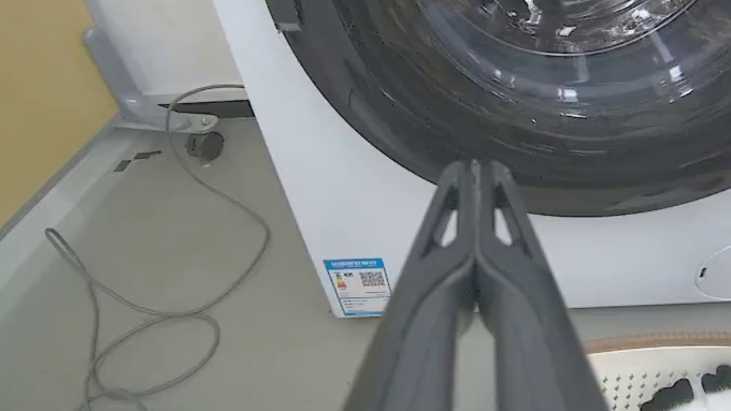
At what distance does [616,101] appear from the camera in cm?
42.7

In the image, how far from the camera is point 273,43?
0.447m

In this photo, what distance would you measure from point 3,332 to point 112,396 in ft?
0.824

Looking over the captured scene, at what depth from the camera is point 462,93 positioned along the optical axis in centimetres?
43.7

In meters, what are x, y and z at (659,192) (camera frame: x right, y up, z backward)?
(0.255, 0.008, -0.424)

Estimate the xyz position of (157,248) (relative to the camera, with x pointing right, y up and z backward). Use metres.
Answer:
(-0.330, -0.066, -0.956)

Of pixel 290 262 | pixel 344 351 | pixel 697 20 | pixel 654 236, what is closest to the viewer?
pixel 697 20

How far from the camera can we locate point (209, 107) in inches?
47.01

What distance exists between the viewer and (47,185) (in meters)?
1.011

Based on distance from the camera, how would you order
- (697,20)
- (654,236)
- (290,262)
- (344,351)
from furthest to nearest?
(290,262), (344,351), (654,236), (697,20)

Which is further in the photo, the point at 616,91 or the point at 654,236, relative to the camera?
the point at 654,236

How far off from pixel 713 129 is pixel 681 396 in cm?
24.8

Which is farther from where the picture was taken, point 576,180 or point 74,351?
point 74,351

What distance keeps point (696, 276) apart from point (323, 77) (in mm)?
473

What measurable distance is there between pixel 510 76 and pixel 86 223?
86.8 centimetres

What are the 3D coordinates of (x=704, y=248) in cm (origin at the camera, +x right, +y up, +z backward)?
(36.9, -5.3, -52.4)

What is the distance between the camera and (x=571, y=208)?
18.11 inches

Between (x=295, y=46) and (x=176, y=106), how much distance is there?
85.4cm

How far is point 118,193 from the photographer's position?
1.105 meters

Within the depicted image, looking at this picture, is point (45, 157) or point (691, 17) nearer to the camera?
point (691, 17)

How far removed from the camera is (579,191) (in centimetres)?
44.4

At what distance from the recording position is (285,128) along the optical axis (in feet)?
1.674

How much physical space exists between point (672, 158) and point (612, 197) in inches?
2.50
